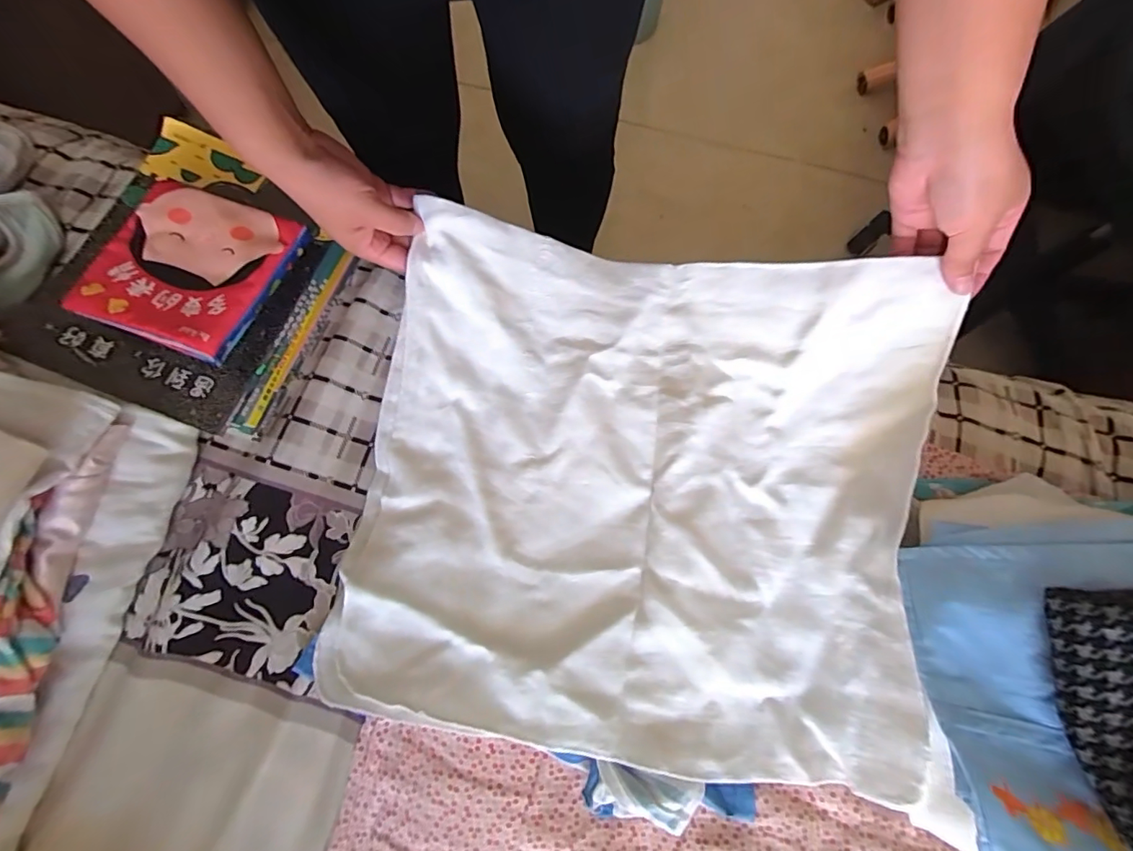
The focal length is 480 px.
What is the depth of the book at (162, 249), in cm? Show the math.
Endpoints: (62, 306), (307, 234)
Actual size ≈ 21.4 cm
Size in pixels = √((307 − 62)² + (306 − 234)²) = 255 px
Distance from the camera = focal length × actual size / size in pixels = 480 × 21.4 / 255 = 40.3 cm
